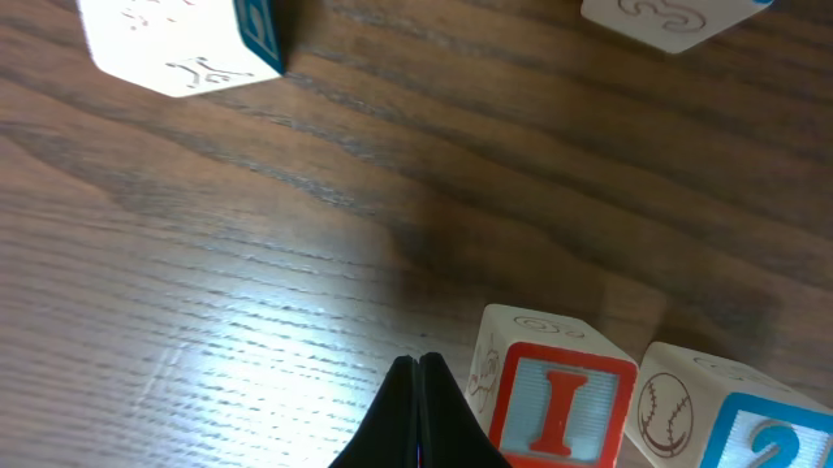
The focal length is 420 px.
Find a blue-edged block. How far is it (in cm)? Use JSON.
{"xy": [182, 47], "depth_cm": 8.5}
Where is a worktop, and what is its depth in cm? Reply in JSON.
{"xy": [260, 272], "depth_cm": 12.0}
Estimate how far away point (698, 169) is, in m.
0.117
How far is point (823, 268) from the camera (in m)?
0.120
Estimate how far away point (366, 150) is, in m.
0.116
